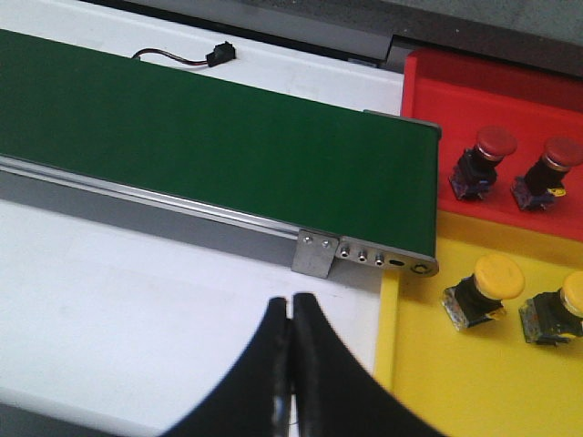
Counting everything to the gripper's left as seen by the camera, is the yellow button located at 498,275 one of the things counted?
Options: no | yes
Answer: no
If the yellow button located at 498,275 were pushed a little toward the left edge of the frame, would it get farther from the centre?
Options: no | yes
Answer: no
